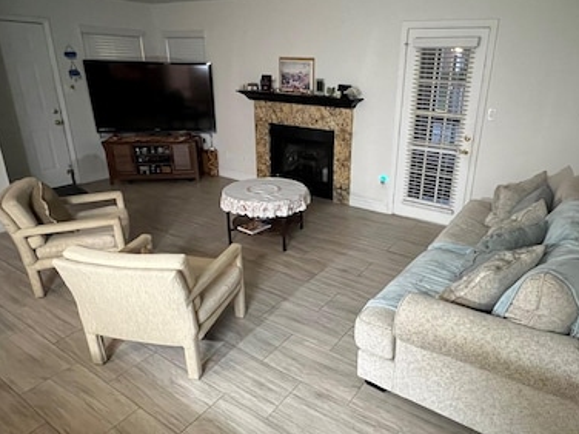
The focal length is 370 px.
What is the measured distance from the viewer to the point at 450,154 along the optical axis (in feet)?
12.4

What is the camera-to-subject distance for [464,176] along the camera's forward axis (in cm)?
373

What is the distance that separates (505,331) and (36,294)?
3127 mm

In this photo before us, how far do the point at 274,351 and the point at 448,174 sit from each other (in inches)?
106

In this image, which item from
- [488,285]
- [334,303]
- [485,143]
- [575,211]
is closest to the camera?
[488,285]

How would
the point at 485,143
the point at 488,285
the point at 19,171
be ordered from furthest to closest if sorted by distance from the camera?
the point at 19,171
the point at 485,143
the point at 488,285

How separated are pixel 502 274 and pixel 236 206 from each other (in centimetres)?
227

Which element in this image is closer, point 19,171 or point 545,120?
point 545,120

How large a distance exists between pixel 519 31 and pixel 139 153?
193 inches

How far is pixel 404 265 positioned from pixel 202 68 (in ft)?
13.3

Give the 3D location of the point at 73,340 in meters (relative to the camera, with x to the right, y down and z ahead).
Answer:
(-1.30, 0.77, 2.56)

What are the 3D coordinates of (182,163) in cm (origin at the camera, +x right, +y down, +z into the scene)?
(-146, -77, 565)

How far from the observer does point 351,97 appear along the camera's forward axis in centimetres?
416

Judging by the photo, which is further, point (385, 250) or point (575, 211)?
point (385, 250)

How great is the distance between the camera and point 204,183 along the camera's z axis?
5.67 metres

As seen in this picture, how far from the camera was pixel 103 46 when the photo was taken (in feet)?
18.2

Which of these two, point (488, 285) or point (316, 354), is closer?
point (488, 285)

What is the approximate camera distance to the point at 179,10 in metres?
5.57

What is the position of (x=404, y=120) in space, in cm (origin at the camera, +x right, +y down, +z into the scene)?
(130, -107, 396)

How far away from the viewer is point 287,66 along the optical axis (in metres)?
4.75

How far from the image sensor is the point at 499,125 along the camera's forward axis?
3.37m

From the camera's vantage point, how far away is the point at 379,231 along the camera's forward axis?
391 centimetres

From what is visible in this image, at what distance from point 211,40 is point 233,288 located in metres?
4.22
